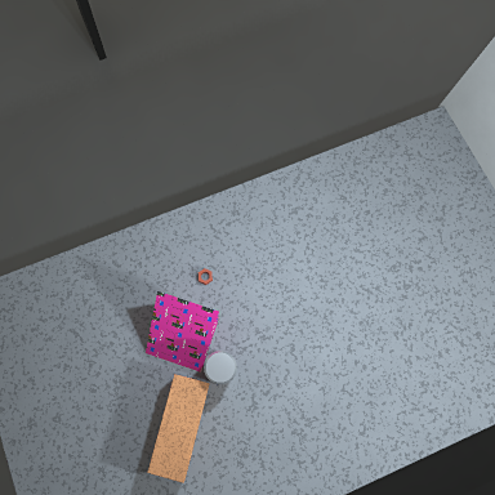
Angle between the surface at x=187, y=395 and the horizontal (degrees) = 0°
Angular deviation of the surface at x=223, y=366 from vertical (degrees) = 90°
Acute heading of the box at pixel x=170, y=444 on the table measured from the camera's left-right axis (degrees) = 76°
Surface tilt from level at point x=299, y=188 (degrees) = 0°
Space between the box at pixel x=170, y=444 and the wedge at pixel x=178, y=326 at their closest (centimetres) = 1.8 cm
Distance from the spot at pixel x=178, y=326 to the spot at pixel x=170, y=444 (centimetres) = 23.2 cm
